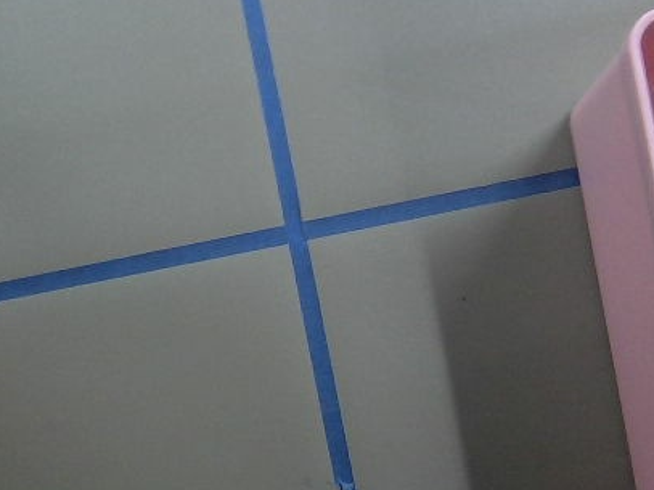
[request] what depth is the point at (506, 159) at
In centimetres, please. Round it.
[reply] Roughly 39cm.
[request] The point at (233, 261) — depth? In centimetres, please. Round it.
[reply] Roughly 38cm.
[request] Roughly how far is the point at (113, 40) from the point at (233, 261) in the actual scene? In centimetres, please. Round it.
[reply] Roughly 13cm.
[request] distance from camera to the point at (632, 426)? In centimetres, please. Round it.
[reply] Roughly 36cm.
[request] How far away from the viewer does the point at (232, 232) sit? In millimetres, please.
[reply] Roughly 386mm.
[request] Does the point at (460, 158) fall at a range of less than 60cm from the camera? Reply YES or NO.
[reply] YES.
